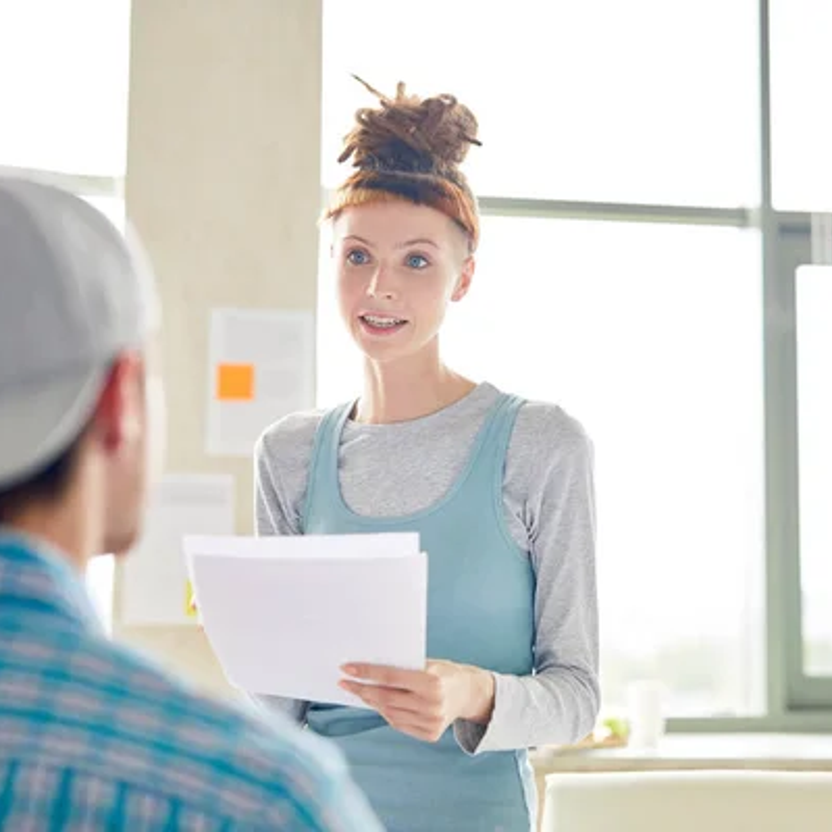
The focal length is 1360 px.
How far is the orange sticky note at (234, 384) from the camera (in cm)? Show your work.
Endpoints: (214, 381), (255, 381)
Actual size ≈ 8.9 cm
Size in pixels = 255 - 214 = 41 px
Distance = focal length * actual size / size in pixels = 1360 * 8.9 / 41 = 295.2 cm
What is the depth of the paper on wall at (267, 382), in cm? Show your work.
Endpoints: (248, 308), (248, 456)
Actual size ≈ 32.8 cm
Size in pixels = 456 - 308 = 148 px
Distance = focal length * actual size / size in pixels = 1360 * 32.8 / 148 = 301.4 cm
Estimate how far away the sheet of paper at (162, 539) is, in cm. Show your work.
Endpoints: (209, 475), (140, 625)
Actual size ≈ 36.1 cm
Size in pixels = sqrt((209 - 140)^2 + (625 - 475)^2) = 165 px
Distance = focal length * actual size / size in pixels = 1360 * 36.1 / 165 = 297.6 cm
